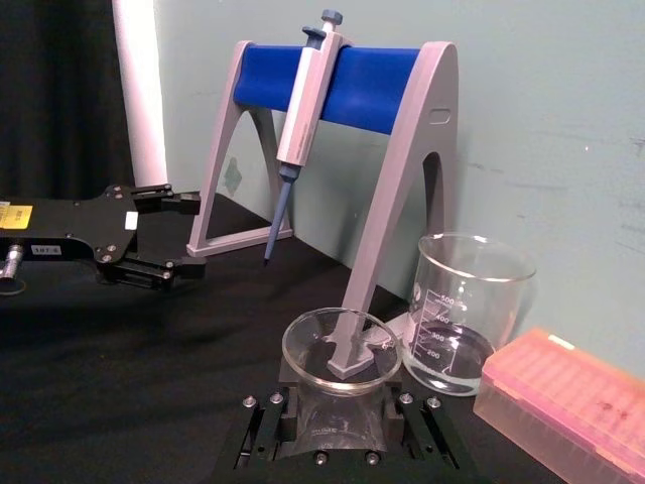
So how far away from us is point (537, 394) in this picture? Approximately 28.0 cm.
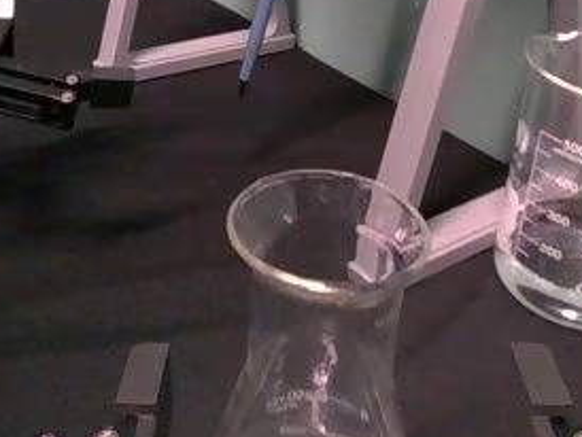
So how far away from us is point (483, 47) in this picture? Approximately 51.3 cm.
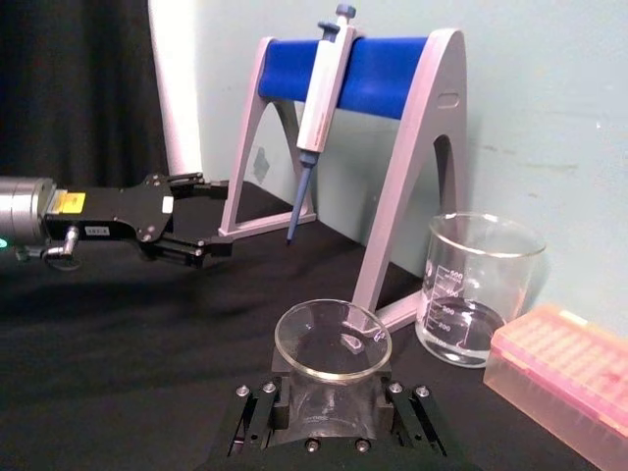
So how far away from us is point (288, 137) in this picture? Approximately 58.0 cm.
